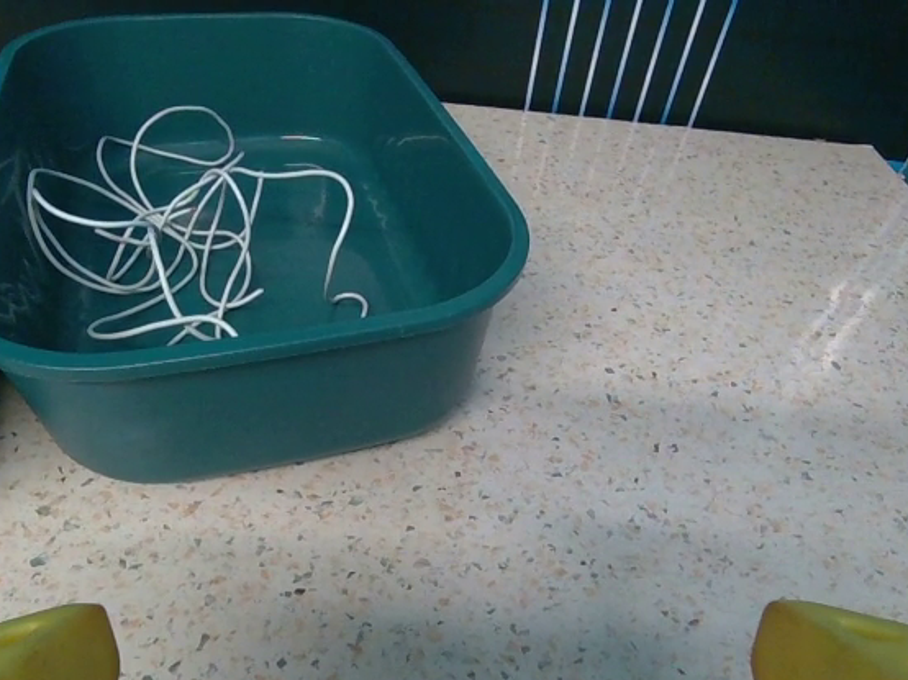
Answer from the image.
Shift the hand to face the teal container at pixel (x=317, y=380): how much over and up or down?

Slide 3.0 centimeters to the left and 0.2 centimeters up.

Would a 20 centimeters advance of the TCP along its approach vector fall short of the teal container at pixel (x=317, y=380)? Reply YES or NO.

NO

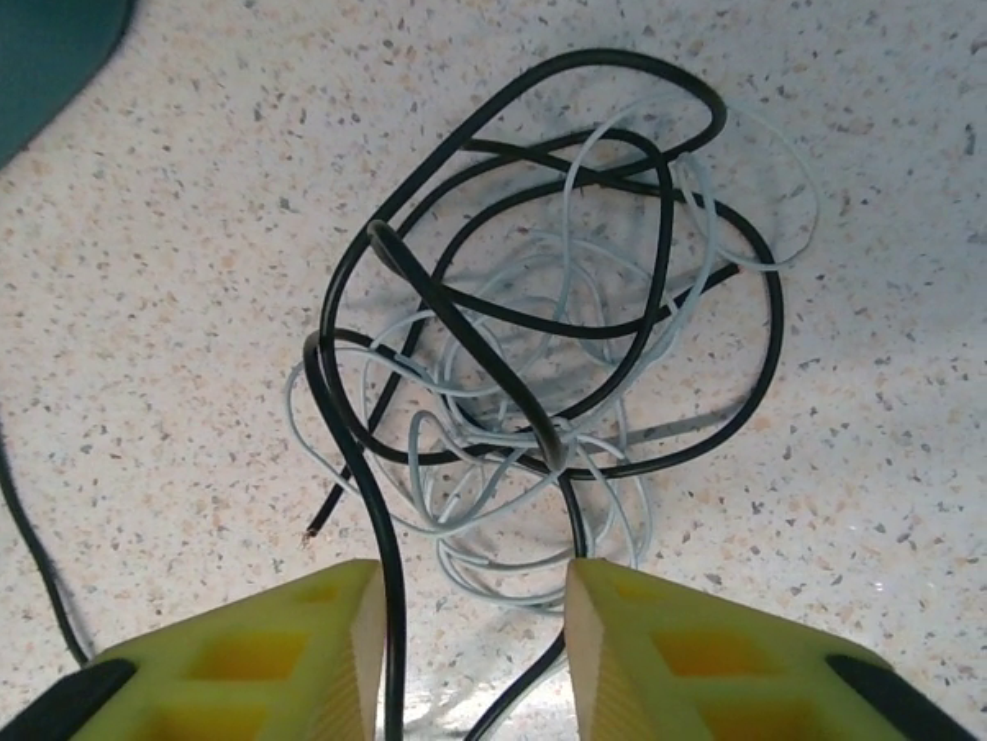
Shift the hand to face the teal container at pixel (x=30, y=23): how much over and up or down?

Slide 12.5 centimeters to the left and 7.7 centimeters up.

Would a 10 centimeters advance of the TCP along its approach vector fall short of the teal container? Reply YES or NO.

YES

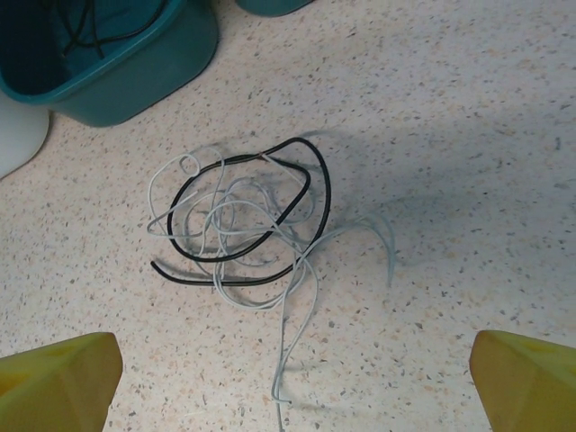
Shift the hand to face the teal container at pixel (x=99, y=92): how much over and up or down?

Slide 13.5 centimeters to the left and 4.4 centimeters up.

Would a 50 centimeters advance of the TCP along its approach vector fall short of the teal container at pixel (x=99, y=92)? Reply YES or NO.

NO

